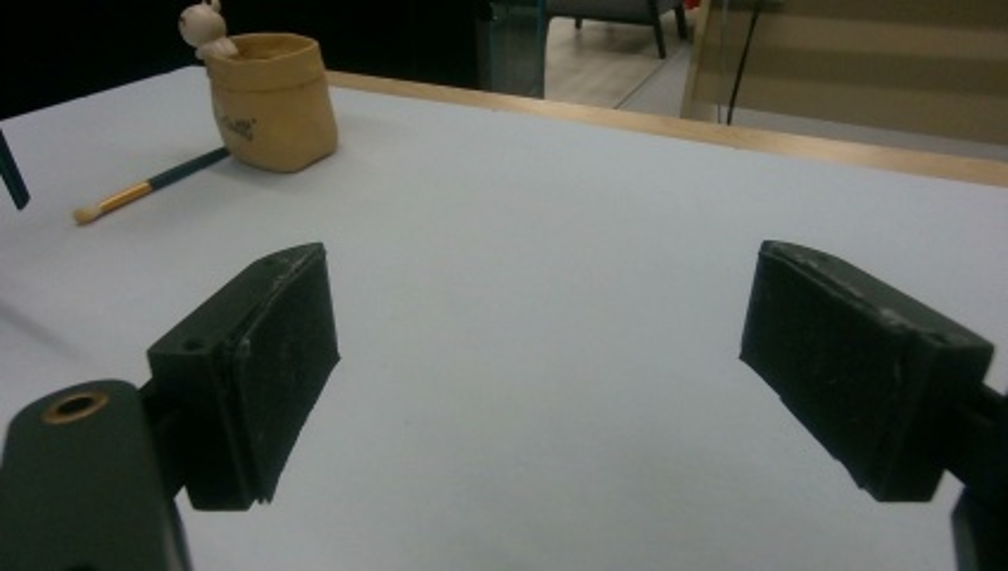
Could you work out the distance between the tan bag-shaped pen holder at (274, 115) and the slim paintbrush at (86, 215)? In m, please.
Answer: I get 0.13 m.
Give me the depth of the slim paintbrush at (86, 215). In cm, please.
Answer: The slim paintbrush at (86, 215) sits about 31 cm away.
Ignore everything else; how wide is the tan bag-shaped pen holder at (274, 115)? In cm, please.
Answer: Best guess: 8 cm.
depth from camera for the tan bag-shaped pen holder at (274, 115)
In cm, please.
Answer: Around 34 cm.
